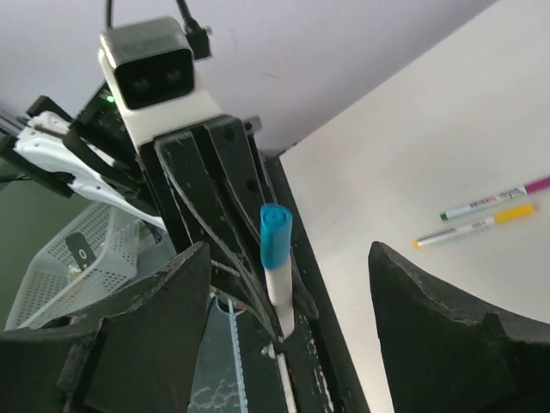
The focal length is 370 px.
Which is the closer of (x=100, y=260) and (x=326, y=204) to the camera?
(x=326, y=204)

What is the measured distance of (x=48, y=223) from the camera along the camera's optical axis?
922 mm

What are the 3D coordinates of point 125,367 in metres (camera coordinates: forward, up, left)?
(0.073, -0.031, 0.029)

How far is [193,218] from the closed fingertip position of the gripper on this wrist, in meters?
0.091

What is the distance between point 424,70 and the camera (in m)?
0.637

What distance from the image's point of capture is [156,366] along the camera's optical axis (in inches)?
3.52

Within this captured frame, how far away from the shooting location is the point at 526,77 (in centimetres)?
50.4

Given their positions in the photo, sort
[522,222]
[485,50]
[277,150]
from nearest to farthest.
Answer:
[522,222], [485,50], [277,150]

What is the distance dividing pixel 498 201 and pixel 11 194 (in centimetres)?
95.2

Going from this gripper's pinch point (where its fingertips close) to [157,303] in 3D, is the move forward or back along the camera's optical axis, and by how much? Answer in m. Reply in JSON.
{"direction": "back", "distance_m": 0.059}

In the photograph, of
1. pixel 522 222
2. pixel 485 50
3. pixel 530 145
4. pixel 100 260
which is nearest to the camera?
pixel 522 222

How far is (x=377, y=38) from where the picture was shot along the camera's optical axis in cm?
69.1

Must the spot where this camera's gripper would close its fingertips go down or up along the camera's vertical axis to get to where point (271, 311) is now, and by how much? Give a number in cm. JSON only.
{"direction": "down", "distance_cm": 3.6}

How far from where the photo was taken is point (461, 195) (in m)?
0.469

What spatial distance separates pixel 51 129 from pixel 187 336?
1.390 ft

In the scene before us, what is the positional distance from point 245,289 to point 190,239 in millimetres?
50

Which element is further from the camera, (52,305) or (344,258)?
(52,305)

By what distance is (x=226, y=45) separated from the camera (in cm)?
66.7

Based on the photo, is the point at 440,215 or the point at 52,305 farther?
the point at 52,305

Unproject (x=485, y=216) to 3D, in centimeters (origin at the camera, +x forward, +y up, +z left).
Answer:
(43.4, -1.2, -25.6)

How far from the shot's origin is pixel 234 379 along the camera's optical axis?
52.6 centimetres

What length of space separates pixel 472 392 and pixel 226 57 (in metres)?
0.700

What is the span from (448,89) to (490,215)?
0.251 metres

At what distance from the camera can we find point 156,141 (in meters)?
0.211

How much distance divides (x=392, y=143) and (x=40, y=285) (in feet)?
2.864

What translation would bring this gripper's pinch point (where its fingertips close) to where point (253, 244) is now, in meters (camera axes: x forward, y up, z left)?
(0.057, -0.004, 0.018)

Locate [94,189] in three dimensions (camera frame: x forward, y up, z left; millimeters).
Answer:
(509, 23, 242)
